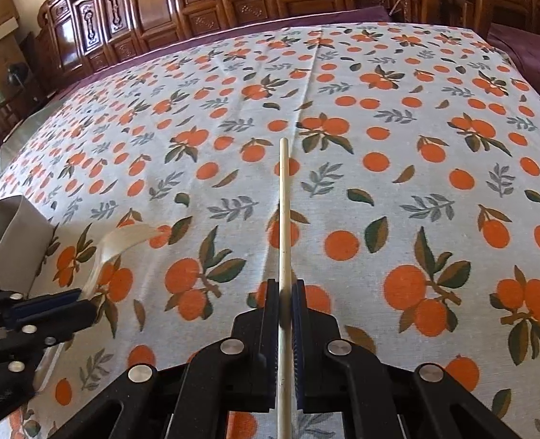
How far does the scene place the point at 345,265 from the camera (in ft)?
0.537

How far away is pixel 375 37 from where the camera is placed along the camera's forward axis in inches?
14.93

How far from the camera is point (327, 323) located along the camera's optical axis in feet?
0.311

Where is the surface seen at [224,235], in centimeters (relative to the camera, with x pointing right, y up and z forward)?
(-3.1, -1.1, 19.9)

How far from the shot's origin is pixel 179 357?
151 mm

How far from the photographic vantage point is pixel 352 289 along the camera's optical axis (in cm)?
15.4

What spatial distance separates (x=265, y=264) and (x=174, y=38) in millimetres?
1351

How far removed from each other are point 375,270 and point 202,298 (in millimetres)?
104

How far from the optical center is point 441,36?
357 millimetres

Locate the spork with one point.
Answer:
[119, 243]

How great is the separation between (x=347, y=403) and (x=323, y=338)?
0.081 feet

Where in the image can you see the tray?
[7,224]

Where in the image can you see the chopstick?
[283, 220]

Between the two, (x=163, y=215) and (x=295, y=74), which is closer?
(x=163, y=215)

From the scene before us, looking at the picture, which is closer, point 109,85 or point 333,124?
point 333,124

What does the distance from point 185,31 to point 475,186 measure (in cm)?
133.8

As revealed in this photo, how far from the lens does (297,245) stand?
0.180 m

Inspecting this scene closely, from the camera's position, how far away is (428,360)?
0.387 ft

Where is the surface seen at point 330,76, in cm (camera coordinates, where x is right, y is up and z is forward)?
(7.0, 16.8, 31.1)
